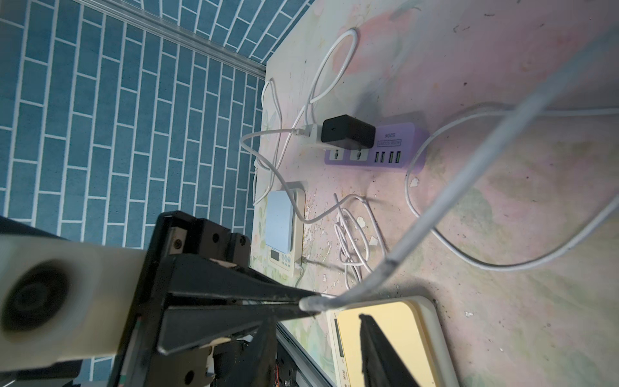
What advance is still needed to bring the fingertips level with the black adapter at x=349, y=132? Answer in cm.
20.1 cm.

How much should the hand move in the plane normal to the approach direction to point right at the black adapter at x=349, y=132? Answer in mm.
Right by 42 mm, then up by 40 mm.

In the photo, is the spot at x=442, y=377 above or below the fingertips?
Below.

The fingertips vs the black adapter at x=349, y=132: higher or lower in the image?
Lower.

